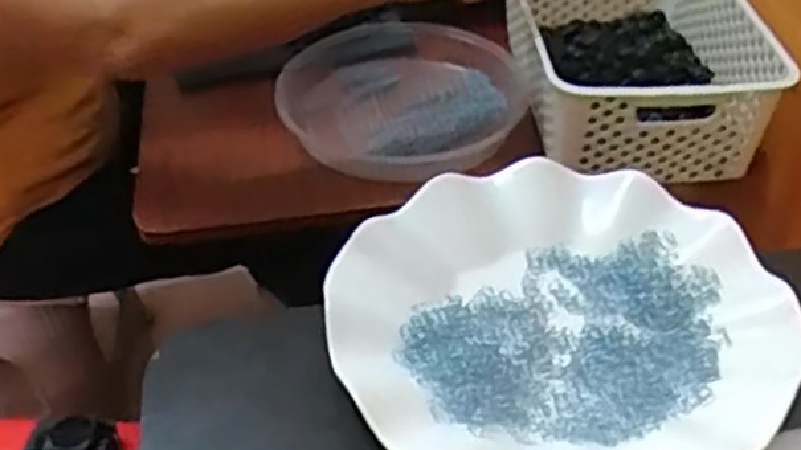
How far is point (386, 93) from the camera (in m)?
0.850
